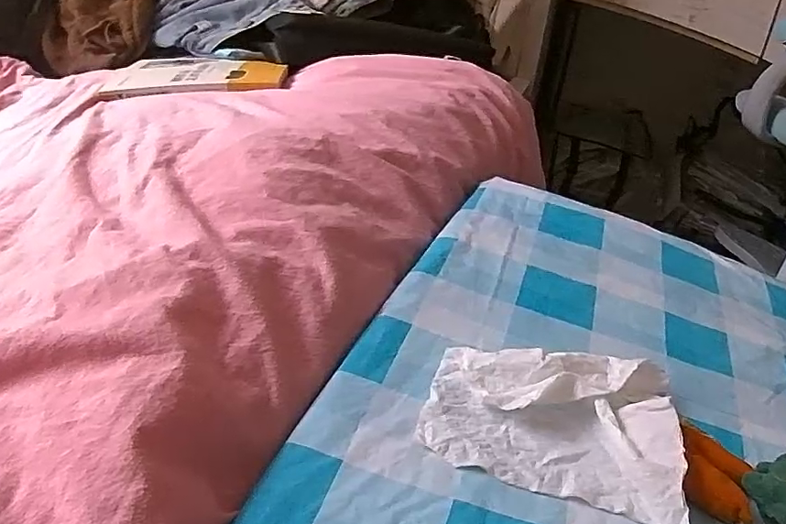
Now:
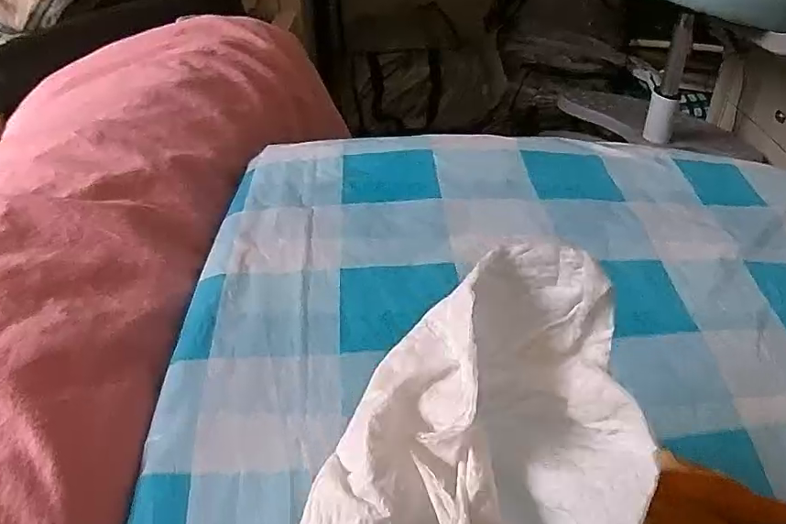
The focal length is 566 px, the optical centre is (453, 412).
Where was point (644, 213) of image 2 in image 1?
[726, 304]
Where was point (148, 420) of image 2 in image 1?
[390, 291]
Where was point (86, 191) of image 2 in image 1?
[377, 152]
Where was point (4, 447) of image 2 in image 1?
[302, 261]
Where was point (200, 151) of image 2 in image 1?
[452, 161]
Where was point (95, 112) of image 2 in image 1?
[386, 103]
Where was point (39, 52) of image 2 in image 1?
[333, 34]
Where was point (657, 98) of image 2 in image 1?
out of view
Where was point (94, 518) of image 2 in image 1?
[346, 320]
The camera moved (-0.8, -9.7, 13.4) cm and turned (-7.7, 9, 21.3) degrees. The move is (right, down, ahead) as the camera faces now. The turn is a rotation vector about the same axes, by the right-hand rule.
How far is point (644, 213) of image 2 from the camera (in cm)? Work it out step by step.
Same point in image 1: (726, 304)
Lens distortion: too large to triangulate
Depth by eye ≈ 30.5 cm
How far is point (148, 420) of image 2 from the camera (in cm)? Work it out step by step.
Same point in image 1: (390, 291)
Lens distortion: too large to triangulate
Depth by eye ≈ 20.4 cm
